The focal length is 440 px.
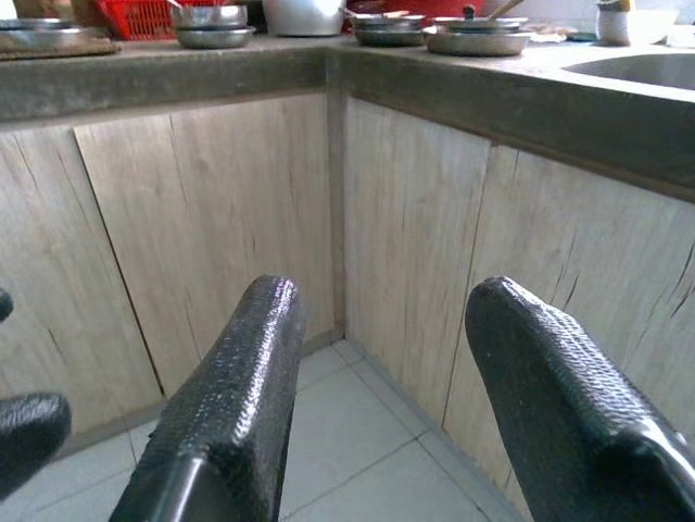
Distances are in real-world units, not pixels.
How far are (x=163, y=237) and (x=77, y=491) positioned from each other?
55.2cm

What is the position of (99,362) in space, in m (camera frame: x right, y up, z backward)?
(-0.518, -0.221, -0.931)

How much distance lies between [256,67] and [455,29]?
361 millimetres

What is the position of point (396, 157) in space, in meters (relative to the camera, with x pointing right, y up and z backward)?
(0.095, 0.185, -0.815)

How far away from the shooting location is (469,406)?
858 millimetres

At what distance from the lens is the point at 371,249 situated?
3.266 ft

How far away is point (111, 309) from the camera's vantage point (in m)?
0.888

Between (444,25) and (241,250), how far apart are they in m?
0.592

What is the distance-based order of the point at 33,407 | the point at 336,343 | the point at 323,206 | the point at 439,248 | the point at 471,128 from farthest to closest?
the point at 336,343 > the point at 323,206 > the point at 439,248 > the point at 471,128 > the point at 33,407

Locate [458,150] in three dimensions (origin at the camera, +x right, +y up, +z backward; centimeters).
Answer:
(17.4, 16.4, -67.6)

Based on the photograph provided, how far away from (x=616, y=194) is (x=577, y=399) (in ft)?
1.667

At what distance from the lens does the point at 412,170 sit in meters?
0.790

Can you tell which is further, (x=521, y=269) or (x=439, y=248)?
(x=439, y=248)

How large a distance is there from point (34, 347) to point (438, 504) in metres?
0.837

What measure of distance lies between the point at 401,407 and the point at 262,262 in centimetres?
47.8

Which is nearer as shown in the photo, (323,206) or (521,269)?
(521,269)

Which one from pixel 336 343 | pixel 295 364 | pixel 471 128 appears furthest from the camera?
pixel 336 343

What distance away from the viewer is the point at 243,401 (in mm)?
60

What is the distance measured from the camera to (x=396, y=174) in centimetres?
83.2

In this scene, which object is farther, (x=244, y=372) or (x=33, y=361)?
(x=33, y=361)

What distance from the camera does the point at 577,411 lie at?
2.39 inches

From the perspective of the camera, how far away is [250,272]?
1.015m

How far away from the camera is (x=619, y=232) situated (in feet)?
1.624
